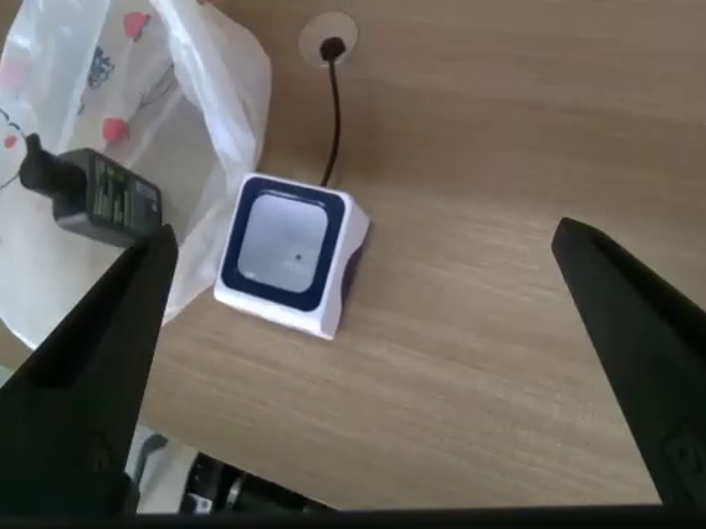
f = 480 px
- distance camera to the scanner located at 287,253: 36.0 cm
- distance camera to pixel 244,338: 41.3 cm
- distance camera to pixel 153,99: 48.1 cm
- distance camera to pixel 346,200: 35.4 cm
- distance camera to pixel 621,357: 9.9 cm
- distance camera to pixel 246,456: 39.0 cm
